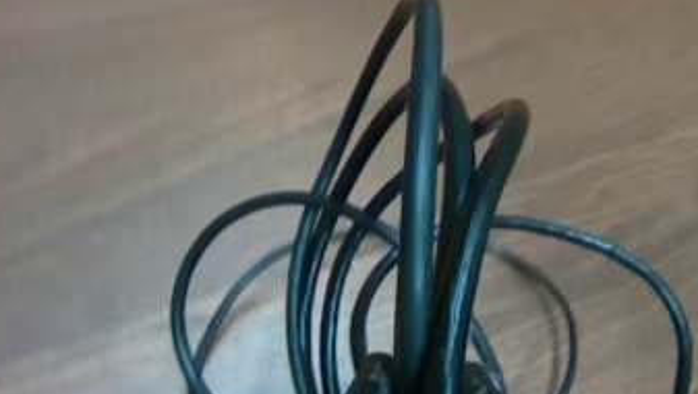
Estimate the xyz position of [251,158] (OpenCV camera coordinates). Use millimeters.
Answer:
(-59, -24, 431)

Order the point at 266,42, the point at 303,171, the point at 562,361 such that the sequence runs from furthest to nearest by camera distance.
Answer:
1. the point at 266,42
2. the point at 303,171
3. the point at 562,361

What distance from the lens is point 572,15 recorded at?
54.7 centimetres

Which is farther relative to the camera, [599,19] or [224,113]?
[599,19]

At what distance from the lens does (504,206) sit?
442 millimetres

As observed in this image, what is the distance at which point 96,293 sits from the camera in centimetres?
37.6

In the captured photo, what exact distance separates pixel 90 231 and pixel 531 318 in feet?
0.846

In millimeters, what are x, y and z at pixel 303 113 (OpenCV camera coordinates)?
(-29, -56, 454)

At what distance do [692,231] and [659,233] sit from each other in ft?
0.094

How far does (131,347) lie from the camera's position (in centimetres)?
36.5

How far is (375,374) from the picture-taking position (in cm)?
8.7

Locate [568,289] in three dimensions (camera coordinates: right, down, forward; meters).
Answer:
(0.140, 0.059, 0.418)

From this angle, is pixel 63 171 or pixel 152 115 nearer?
pixel 63 171

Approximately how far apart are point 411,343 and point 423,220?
1.9 cm

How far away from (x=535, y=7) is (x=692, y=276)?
253mm

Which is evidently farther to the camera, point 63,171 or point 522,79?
point 522,79

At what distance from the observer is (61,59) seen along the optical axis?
0.445m

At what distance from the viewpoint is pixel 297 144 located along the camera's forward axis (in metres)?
0.441

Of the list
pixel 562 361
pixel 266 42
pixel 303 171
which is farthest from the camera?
pixel 266 42

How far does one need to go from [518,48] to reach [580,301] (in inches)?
8.27

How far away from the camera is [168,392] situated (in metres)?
0.357

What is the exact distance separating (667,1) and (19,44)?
52.4cm

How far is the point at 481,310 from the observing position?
0.403m
